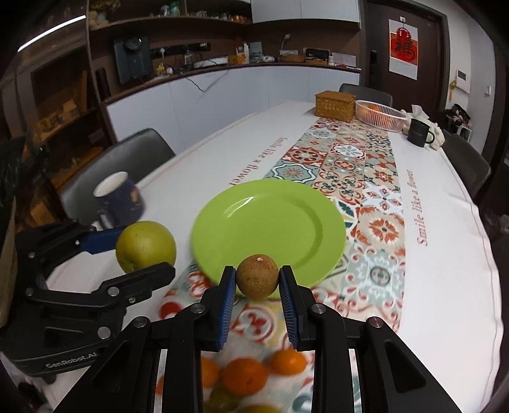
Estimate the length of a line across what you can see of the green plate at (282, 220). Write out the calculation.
True size ≈ 21.7 cm
Edge pixels: (192, 229), (345, 234)
Size in pixels = √((345 - 192)² + (234 - 229)²) = 153 px
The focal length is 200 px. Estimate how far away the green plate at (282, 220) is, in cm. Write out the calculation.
Depth = focal length · true size / size in pixels = 200 · 21.7 / 153 = 28.4 cm
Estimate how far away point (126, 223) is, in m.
0.310
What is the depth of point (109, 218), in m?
0.281
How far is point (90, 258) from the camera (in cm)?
27.0
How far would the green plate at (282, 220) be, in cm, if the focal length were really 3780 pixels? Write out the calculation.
Depth = focal length · true size / size in pixels = 3780 · 21.7 / 153 = 536.1 cm
